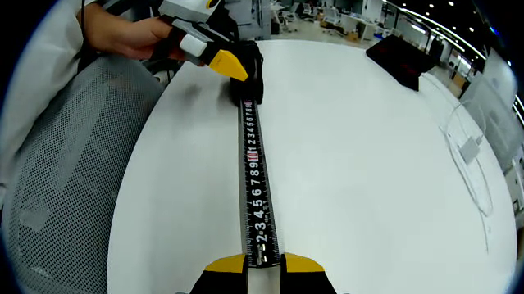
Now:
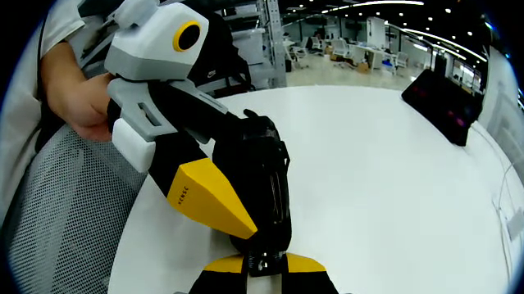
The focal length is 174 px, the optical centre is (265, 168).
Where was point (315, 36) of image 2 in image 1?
[307, 3]
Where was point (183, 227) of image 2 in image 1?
[197, 105]
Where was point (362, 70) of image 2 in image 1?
[350, 39]
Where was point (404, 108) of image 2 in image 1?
[367, 62]
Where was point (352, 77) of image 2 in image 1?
[339, 44]
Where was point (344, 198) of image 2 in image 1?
[298, 90]
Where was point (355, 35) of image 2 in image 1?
[349, 6]
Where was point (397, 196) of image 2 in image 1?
[336, 94]
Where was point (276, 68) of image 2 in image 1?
[263, 28]
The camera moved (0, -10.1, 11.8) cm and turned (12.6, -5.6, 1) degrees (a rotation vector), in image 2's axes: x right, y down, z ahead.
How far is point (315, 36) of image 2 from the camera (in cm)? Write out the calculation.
In image 1: (307, 3)
Lens distortion: too large to triangulate
Depth by eye ≈ 399.4 cm
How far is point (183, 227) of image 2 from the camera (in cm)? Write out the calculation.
In image 1: (197, 105)
Lens distortion: too large to triangulate
Depth by eye ≈ 15.6 cm
